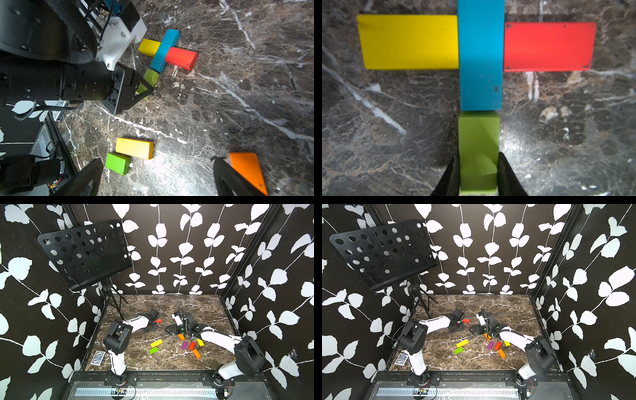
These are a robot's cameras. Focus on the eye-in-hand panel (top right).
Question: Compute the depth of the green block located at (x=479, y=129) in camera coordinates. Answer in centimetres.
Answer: 8.1 centimetres.

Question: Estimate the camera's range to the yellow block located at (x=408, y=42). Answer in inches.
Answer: 2.7 inches.

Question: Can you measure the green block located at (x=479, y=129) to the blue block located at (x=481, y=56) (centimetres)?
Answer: 4.8 centimetres.

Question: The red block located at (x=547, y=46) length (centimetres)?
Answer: 6.0 centimetres.

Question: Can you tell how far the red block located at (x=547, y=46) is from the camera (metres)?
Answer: 0.072 metres.

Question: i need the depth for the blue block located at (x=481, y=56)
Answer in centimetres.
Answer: 7.1 centimetres.

